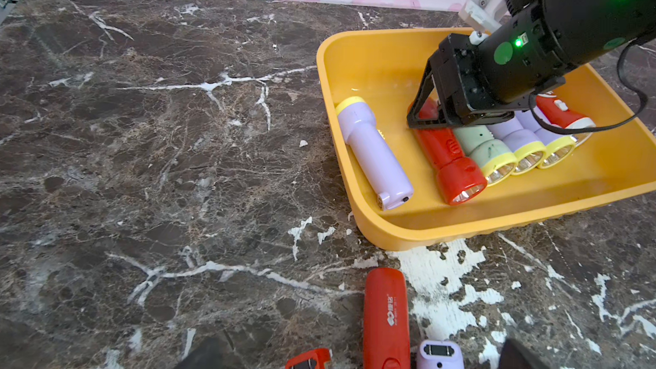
Advance the TCP 38 cm along its approach direction: would it remain short of the lilac flashlight at pixel (378, 163)? True or false? -> False.
How far in the gripper's pointing direction does the red flashlight at pixel (460, 178) lie beyond the fingertips in centimetres? -> 20.2 cm.
Test item: indicate whether the red flashlight at pixel (460, 178) is located left or right of the gripper. -> Right.
How far do I shift left or right to line up with the lilac flashlight at pixel (378, 163) in centimetres? -> Right by 1.9 cm.
